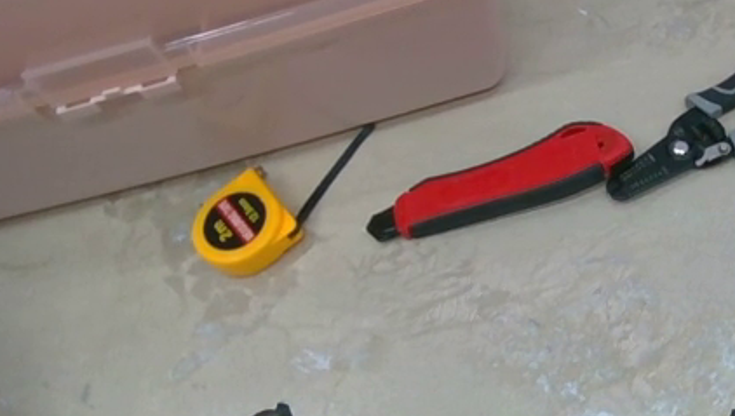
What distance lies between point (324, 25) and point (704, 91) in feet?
0.73

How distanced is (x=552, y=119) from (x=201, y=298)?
0.790 ft

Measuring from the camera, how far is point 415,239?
45.3 centimetres

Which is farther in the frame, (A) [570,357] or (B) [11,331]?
(B) [11,331]

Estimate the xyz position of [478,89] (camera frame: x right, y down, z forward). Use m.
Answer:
(0.071, -0.075, 0.482)

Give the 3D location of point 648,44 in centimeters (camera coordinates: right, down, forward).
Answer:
(18.1, -10.7, 46.7)

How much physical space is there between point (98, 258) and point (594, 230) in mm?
316

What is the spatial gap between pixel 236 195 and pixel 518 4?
0.749ft

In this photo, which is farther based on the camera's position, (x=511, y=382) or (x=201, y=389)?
(x=201, y=389)

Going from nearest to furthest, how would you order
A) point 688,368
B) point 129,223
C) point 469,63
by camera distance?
point 688,368
point 469,63
point 129,223

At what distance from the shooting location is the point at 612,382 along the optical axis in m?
0.37

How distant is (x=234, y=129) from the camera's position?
0.49m

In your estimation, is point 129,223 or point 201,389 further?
point 129,223

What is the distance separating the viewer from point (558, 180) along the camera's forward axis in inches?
16.57

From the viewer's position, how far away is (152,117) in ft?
1.53

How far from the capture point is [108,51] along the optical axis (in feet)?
1.37

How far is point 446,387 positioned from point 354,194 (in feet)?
0.47

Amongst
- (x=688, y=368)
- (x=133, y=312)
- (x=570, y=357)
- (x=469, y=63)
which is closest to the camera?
(x=688, y=368)

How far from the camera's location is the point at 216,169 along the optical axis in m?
0.53

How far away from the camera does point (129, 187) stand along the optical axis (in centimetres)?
53.2

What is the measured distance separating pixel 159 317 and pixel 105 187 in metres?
0.10

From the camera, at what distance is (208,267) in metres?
0.49

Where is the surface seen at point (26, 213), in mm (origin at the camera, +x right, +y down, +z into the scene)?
(-221, 4, 557)
